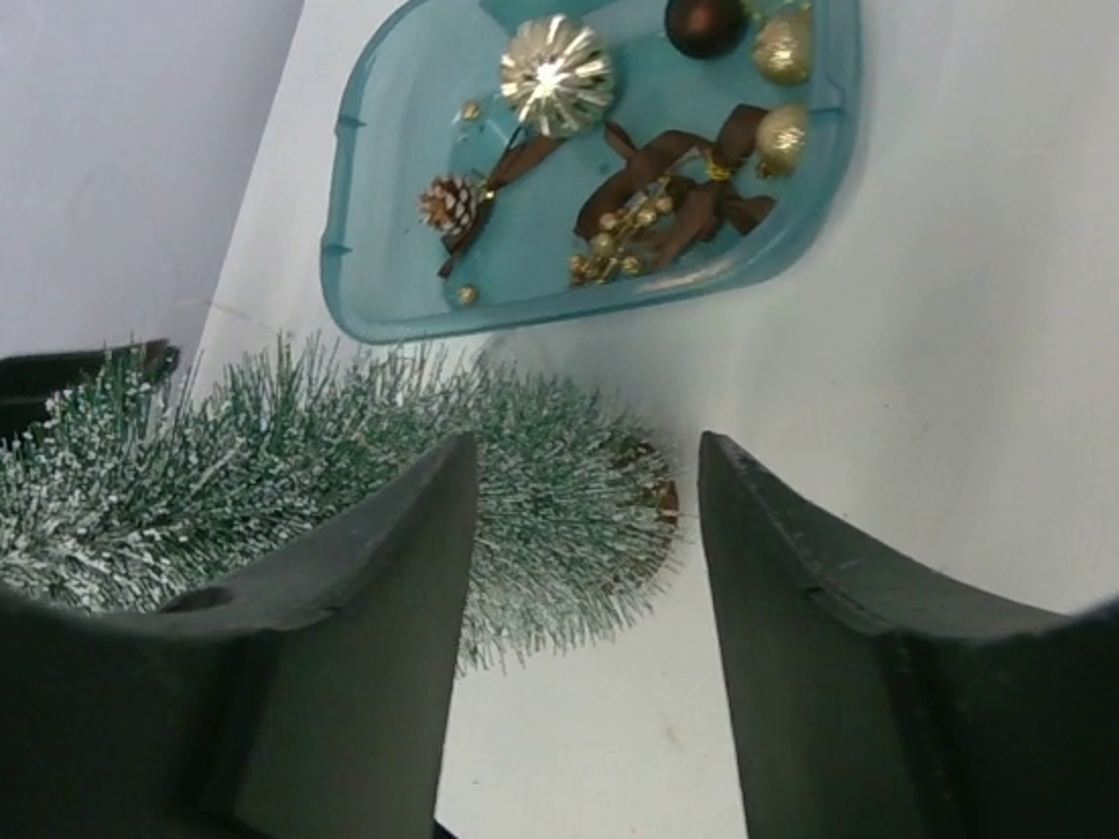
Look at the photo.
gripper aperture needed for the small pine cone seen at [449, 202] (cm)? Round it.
4 centimetres
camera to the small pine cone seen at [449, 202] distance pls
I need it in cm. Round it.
56 centimetres
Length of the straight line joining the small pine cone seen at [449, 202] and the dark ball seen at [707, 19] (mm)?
214 millimetres
